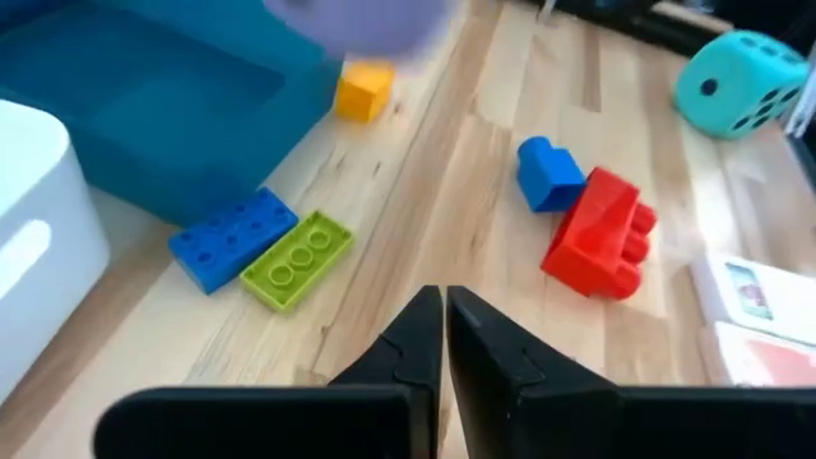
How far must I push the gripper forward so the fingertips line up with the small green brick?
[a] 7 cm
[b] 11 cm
b
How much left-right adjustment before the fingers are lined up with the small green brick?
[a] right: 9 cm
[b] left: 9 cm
b
